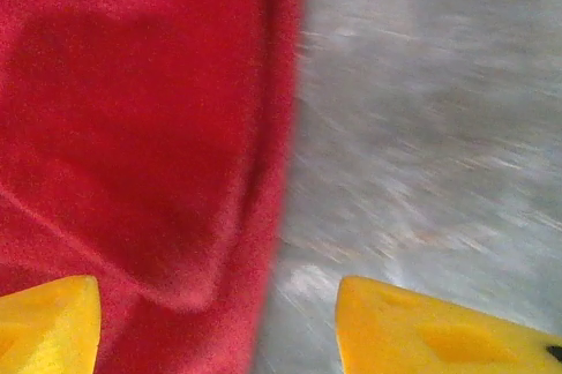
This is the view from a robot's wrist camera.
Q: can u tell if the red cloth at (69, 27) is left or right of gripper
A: left
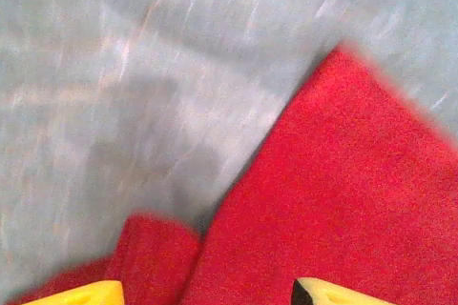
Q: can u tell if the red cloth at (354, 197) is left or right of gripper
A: right
